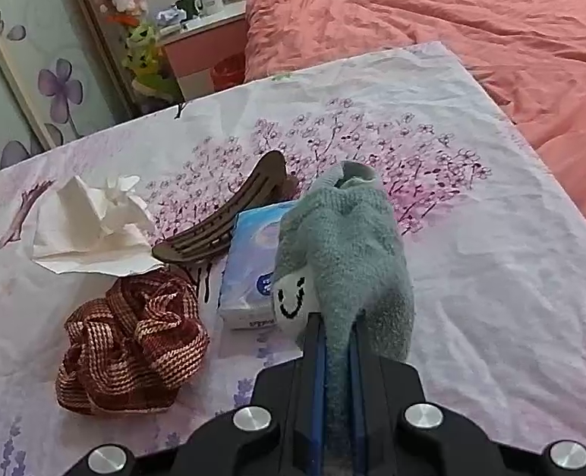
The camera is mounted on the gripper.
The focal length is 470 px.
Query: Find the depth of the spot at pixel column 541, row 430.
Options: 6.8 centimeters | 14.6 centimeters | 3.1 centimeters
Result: 14.6 centimeters
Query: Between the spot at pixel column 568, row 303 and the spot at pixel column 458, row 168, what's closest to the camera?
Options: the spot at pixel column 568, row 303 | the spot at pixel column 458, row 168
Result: the spot at pixel column 568, row 303
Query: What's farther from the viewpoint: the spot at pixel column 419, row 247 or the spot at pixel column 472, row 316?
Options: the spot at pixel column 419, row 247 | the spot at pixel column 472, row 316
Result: the spot at pixel column 419, row 247
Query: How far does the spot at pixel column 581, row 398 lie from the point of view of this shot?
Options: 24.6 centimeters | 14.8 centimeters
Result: 14.8 centimeters
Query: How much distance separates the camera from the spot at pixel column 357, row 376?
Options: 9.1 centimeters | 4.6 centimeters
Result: 9.1 centimeters
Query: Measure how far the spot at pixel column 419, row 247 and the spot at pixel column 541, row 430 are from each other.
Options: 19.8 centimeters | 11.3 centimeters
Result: 11.3 centimeters
